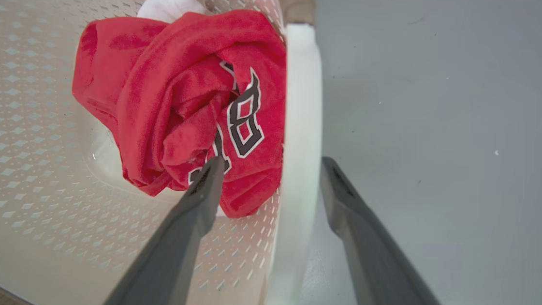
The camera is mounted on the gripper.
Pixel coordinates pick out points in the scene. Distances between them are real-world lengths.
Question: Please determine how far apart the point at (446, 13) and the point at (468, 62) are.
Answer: ~0.044 metres

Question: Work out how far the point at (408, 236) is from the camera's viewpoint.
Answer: Close to 0.238 metres.

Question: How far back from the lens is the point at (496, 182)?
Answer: Its depth is about 0.211 metres.

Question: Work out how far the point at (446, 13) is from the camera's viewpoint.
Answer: That's 0.190 metres.

